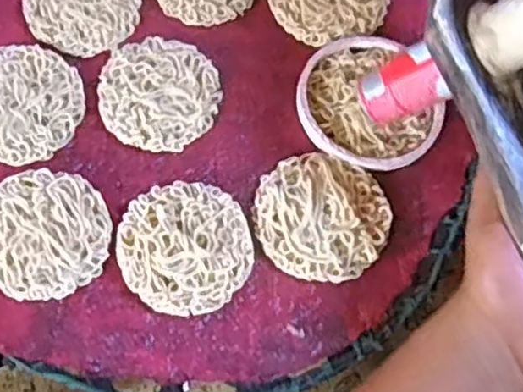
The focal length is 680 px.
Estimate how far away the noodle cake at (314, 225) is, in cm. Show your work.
Edge pixels: (253, 217), (393, 217)
Real size ~ 8.1 cm
Size in pixels = 393 - 253 = 140 px
Depth = focal length * real size / size in pixels = 680 * 8.1 / 140 = 39.3 cm
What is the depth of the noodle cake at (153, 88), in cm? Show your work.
Edge pixels: (97, 94), (223, 94)
Real size ~ 8.0 cm
Size in pixels = 223 - 97 = 126 px
Depth = focal length * real size / size in pixels = 680 * 8.0 / 126 = 43.2 cm
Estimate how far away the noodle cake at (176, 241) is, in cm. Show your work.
Edge pixels: (114, 250), (255, 250)
Real size ~ 8.0 cm
Size in pixels = 255 - 114 = 141 px
Depth = focal length * real size / size in pixels = 680 * 8.0 / 141 = 38.6 cm
